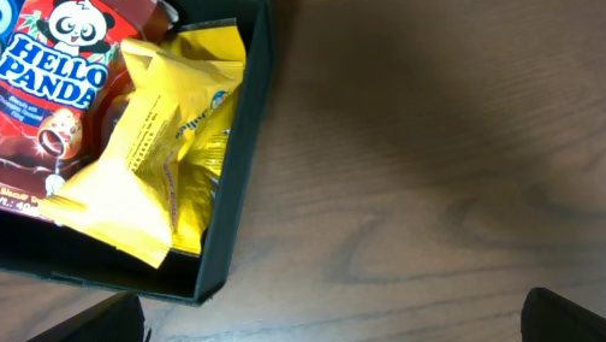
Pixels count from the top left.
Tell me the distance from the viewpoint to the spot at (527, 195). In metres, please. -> Approximately 0.305 metres.
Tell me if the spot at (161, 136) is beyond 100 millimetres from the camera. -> yes
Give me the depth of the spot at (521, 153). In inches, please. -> Approximately 12.2 inches.
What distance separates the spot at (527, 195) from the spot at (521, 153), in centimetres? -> roughly 3.5 centimetres
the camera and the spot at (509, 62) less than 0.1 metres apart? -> no
